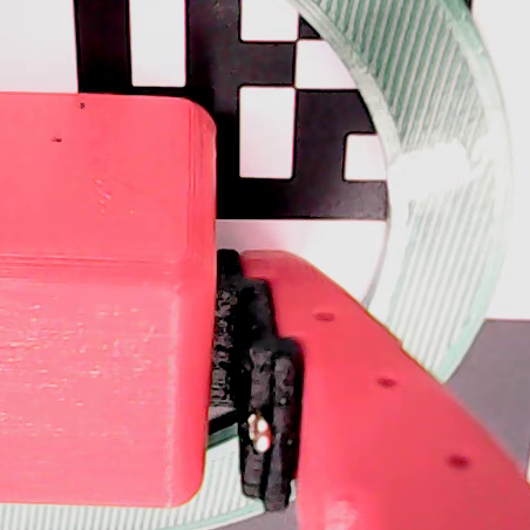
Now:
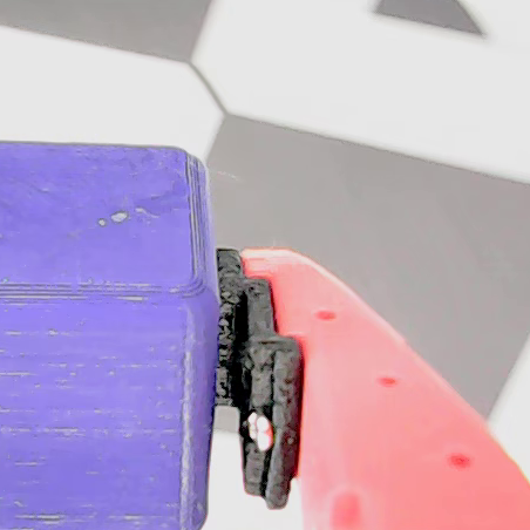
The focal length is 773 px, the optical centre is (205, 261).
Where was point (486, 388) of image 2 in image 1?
out of view
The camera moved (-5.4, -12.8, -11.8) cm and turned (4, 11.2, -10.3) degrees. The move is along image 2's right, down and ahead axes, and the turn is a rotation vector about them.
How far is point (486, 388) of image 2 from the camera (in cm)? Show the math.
Same point in image 1: out of view, so can't triangulate
Estimated depth ≈ 12.1 cm
